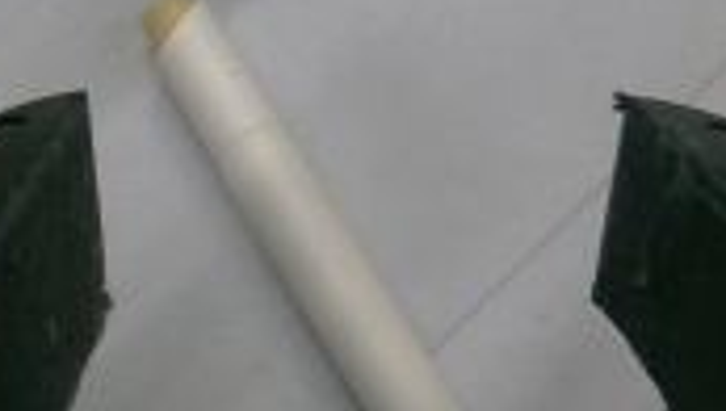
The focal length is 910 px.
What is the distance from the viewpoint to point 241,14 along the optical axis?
159mm

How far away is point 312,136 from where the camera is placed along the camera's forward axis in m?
0.154

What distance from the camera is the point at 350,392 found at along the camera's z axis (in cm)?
14.3

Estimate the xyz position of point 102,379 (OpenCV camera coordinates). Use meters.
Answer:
(-0.041, 0.027, 0.138)

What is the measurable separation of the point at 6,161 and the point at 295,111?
0.229 feet

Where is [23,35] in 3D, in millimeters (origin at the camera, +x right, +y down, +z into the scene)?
(-58, -29, 153)

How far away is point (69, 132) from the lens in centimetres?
10.0

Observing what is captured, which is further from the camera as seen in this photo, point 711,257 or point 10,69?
point 10,69

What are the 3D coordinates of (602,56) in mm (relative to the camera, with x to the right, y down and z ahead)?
(42, -26, 165)

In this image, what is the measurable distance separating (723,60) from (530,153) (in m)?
0.041

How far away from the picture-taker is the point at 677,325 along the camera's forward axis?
0.324 feet

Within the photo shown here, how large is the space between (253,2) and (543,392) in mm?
82

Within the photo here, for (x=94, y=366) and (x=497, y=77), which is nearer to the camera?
(x=94, y=366)

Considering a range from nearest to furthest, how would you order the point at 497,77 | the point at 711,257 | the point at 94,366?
the point at 711,257 → the point at 94,366 → the point at 497,77

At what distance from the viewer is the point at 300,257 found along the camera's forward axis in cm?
13.9

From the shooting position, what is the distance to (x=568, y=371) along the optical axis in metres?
0.148

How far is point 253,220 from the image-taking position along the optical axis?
0.466ft

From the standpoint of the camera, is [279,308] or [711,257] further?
[279,308]

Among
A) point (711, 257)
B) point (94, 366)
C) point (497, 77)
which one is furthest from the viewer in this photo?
point (497, 77)

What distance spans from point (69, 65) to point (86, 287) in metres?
0.061

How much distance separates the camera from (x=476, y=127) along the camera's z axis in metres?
0.158

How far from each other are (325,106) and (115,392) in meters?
0.058
